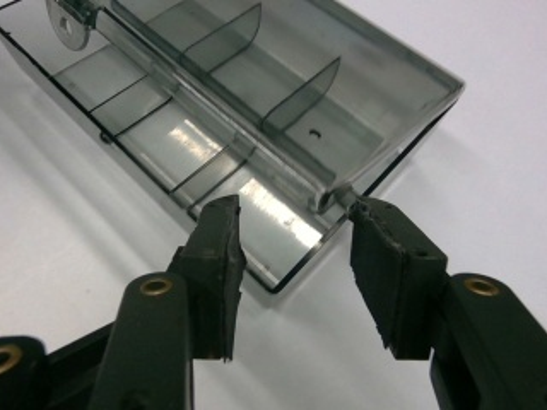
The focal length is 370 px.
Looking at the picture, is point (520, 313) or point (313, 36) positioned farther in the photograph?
point (313, 36)

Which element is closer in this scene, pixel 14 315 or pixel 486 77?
pixel 14 315

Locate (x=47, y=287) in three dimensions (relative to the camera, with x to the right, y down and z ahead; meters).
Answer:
(-0.099, 0.036, 0.159)

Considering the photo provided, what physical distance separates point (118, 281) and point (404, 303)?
13.0 cm

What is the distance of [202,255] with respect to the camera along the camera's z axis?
74mm

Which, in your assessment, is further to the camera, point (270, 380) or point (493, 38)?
point (493, 38)

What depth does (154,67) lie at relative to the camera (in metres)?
0.210

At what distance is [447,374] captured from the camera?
0.068 m

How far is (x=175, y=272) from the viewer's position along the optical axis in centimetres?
7.3

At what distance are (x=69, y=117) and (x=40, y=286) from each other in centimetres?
9.2

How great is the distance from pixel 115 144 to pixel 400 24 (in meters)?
0.209

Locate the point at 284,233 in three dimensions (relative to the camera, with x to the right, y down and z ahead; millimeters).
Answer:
(5, 14, 179)

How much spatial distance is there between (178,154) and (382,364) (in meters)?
0.138

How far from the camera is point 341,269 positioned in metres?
0.174

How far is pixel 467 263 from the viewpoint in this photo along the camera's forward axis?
0.180m

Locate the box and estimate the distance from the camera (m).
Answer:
[289,52], 0.226 m

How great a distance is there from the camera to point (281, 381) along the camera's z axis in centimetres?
15.1

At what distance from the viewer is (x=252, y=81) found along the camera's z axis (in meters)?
0.218
